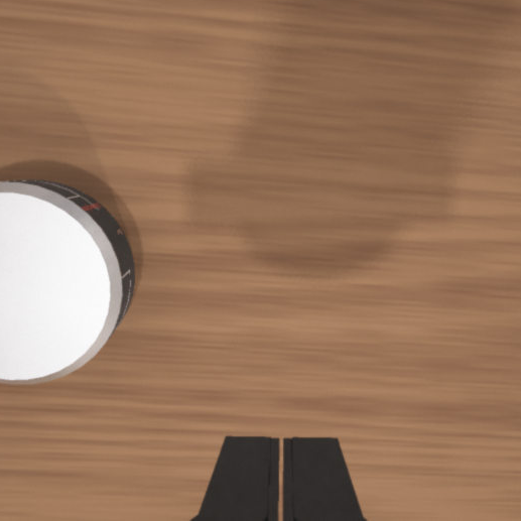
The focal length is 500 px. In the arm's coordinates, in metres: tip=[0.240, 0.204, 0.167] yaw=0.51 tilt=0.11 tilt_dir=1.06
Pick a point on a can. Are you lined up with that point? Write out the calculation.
Can: at (21, 279)
Going straight down, the gripper lands at: (256, 293)
Offset right in the picture ~ -0.095 m
Offset up in the picture ~ 0.016 m
Picture right, in the arm's axes = (cos(yaw), sin(yaw)) = (cos(0.51), sin(0.51)) = (0.873, 0.488)
Picture up, in the arm's axes = (-sin(yaw), cos(yaw)) = (-0.488, 0.873)
Move = offset right * picture right + offset up * picture up = -0.095 * (0.873, 0.488) + 0.016 * (-0.488, 0.873) = (-0.091, -0.032) m
Target = tip + move = (0.240, 0.204) + (-0.091, -0.032) = (0.149, 0.172) m
Length of the move = sqrt((-0.091)**2 + (-0.032)**2) = 0.096 m
Lined up (within 0.02 m)? 0.096 >= 0.02, so no
